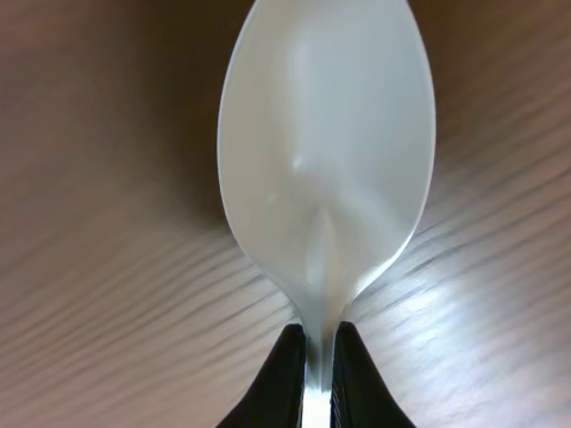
viewer distance to point (231,350) = 4.7 inches
depth of point (502,82) = 3.0 inches
point (184,148) depth = 3.7 inches
